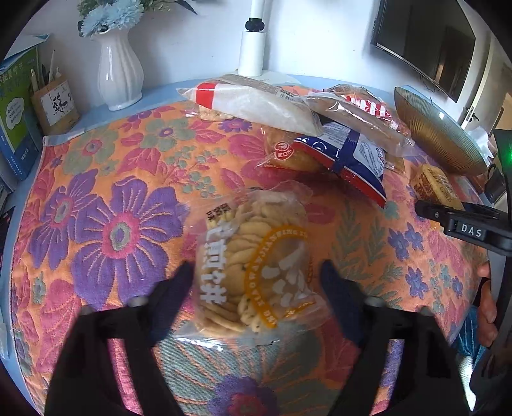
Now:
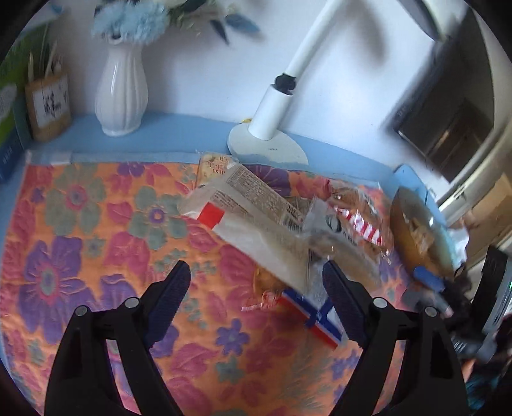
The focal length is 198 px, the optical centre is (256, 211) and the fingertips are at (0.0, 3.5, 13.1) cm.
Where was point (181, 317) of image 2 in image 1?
[192, 196]
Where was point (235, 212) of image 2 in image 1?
[226, 83]
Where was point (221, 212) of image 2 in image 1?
[213, 84]
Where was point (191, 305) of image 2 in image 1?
[203, 182]
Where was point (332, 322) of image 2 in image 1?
[362, 164]
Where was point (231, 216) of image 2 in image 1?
[224, 85]
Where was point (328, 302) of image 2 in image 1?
[348, 141]
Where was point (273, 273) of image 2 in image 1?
[279, 126]
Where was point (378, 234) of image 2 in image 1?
[384, 110]
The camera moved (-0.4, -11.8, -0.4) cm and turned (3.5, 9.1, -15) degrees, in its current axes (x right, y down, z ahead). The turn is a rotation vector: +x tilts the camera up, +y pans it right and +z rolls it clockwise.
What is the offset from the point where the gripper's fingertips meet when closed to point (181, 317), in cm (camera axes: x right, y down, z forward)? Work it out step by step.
Match in image 1: (192, 196)
Lens distortion: too large to triangulate
Depth ≈ 15.2 cm
Right of the camera ≈ -6.8 cm
Down from the camera ≈ 9.7 cm
Offset = (right, down, depth) - fingertips = (-6.8, 9.7, 15.2) - (0.0, 3.5, 13.1) = (-6.8, 6.2, 2.1) cm
If I closed now, would that point be between the fingertips? no
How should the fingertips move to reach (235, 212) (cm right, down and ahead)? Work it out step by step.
Match in image 1: (226, 83)
Lens distortion: too large to triangulate
Depth ≈ 16.5 cm
Right of the camera = (x - centre x) * depth / focal length = (235 - 256) * 16.5 / 198 = -1.8 cm
Down from the camera = (y - centre y) * depth / focal length = (212 - 211) * 16.5 / 198 = 0.1 cm
Offset = (right, down, depth) - fingertips = (-1.8, 0.1, 16.5) - (0.0, 3.5, 13.1) = (-1.8, -3.4, 3.4) cm
If I closed now, would that point be between the fingertips? no
